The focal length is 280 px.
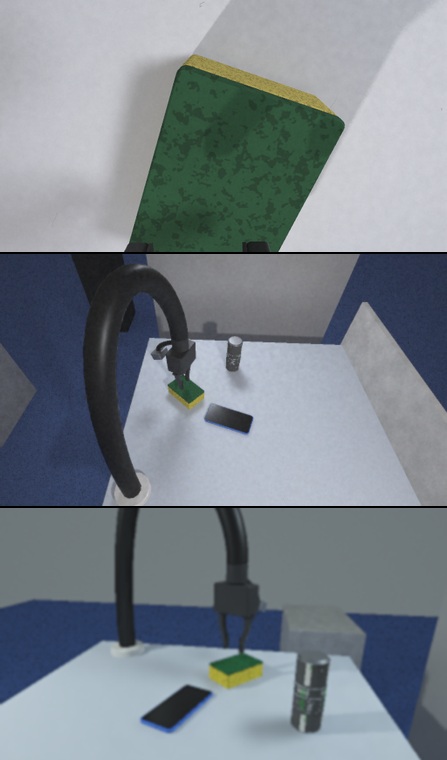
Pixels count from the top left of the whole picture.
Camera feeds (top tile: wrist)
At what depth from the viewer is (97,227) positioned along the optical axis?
18.3cm

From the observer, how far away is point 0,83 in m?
0.149

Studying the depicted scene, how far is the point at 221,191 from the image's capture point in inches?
4.93

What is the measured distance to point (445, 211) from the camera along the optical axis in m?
0.175

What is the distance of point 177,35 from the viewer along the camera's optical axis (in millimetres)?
139

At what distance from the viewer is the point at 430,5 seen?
13.3cm

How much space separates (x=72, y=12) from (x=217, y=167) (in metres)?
0.102

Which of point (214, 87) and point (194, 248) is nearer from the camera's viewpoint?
point (214, 87)

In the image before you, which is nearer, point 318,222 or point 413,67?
point 413,67

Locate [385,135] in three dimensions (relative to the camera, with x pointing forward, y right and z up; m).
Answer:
(0.157, 0.091, -0.005)

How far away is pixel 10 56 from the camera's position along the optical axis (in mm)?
144

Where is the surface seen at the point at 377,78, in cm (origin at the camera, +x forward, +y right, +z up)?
(14.6, 8.0, 2.5)

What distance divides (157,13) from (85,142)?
0.083 meters

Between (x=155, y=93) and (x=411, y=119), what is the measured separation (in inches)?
5.48

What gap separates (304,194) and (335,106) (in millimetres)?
54

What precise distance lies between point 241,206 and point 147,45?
90 millimetres

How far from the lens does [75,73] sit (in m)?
0.147

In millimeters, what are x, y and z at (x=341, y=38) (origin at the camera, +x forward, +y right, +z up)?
(139, 58, 43)

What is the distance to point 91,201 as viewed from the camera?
0.176 metres

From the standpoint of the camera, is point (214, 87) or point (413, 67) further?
point (413, 67)

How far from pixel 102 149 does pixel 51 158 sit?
0.105 ft

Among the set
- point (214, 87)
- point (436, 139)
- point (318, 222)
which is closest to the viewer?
point (214, 87)

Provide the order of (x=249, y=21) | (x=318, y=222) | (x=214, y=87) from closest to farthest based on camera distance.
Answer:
1. (x=214, y=87)
2. (x=249, y=21)
3. (x=318, y=222)
